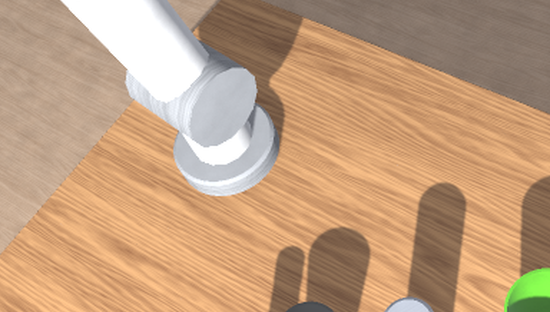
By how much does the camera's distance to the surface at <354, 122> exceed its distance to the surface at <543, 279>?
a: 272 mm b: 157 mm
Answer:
a
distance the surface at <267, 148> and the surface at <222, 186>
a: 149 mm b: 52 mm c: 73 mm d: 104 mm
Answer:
c
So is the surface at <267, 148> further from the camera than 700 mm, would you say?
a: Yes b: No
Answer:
a
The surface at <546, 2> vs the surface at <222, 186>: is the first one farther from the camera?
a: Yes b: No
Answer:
a
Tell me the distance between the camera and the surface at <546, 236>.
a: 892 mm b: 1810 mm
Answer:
a
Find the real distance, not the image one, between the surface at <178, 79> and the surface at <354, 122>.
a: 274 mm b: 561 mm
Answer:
a
